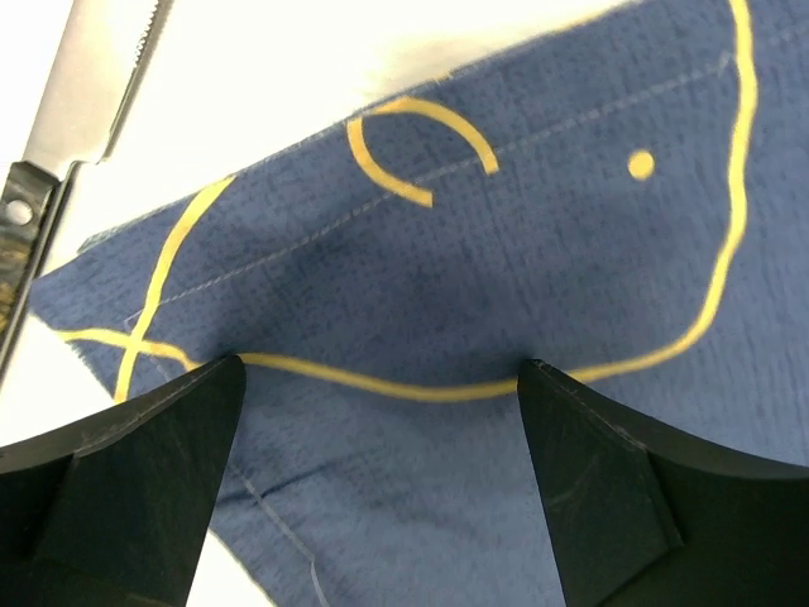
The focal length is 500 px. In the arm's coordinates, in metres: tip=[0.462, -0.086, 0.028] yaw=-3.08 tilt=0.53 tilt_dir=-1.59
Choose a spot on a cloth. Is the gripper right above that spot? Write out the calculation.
Cloth: at (583, 202)
Where the gripper would land: (381, 368)
Error right in the picture ≈ 0.054 m
Error up in the picture ≈ 0.050 m
Picture right, in the arm's axes = (cos(yaw), sin(yaw)) = (cos(-3.08), sin(-3.08)) = (-0.998, -0.062)
Picture up, in the arm's axes = (-sin(yaw), cos(yaw)) = (0.062, -0.998)
Move = error right × picture right + error up × picture up = 0.054 × (-0.998, -0.062) + 0.050 × (0.062, -0.998) = (-0.051, -0.053) m
New position = tip + move = (0.462, -0.086) + (-0.051, -0.053) = (0.411, -0.139) m
Length of the move = √((-0.051)² + (-0.053)²) = 0.074 m
Lined up (within 0.02 m)? 0.074 ≥ 0.02, so no
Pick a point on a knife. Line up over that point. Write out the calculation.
Knife: at (105, 47)
Where the gripper would land: (381, 368)
Error right in the picture ≈ -0.066 m
Error up in the picture ≈ 0.086 m
Picture right, in the arm's axes = (cos(yaw), sin(yaw)) = (cos(-3.08), sin(-3.08)) = (-0.998, -0.062)
Picture up, in the arm's axes = (-sin(yaw), cos(yaw)) = (0.062, -0.998)
Move = error right × picture right + error up × picture up = -0.066 × (-0.998, -0.062) + 0.086 × (0.062, -0.998) = (0.071, -0.082) m
New position = tip + move = (0.462, -0.086) + (0.071, -0.082) = (0.533, -0.168) m
Length of the move = √(0.071² + (-0.082)²) = 0.108 m
Lined up already (within 0.02 m)? 0.108 ≥ 0.02, so no
